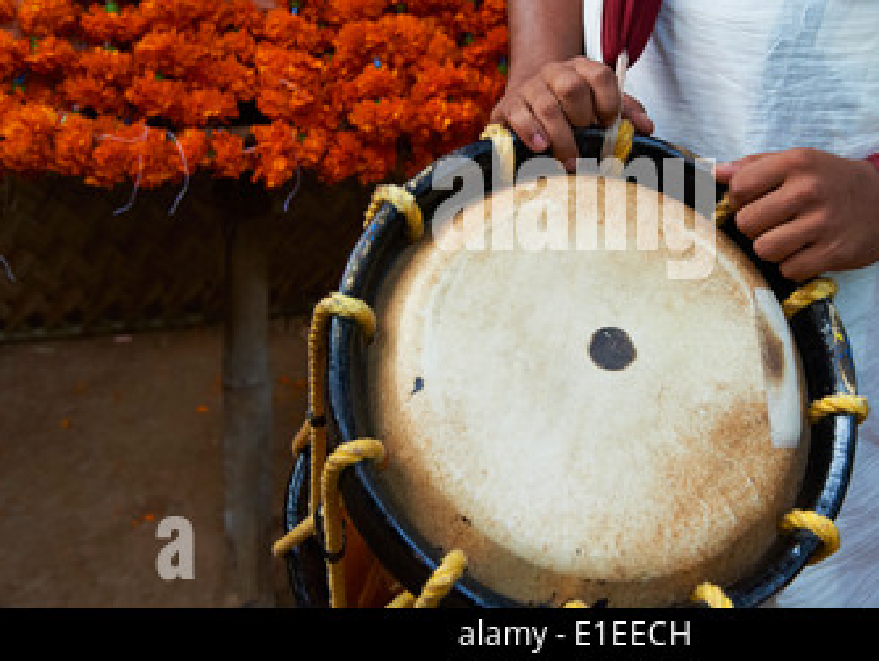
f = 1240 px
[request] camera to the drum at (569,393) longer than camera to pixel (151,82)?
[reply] no
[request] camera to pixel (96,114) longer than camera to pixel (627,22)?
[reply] yes
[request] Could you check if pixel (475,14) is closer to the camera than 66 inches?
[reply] yes
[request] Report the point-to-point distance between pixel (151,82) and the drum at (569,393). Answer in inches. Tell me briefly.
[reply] Just about 18.0 inches.
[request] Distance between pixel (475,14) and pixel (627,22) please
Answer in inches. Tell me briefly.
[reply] Straight line: 12.5 inches.
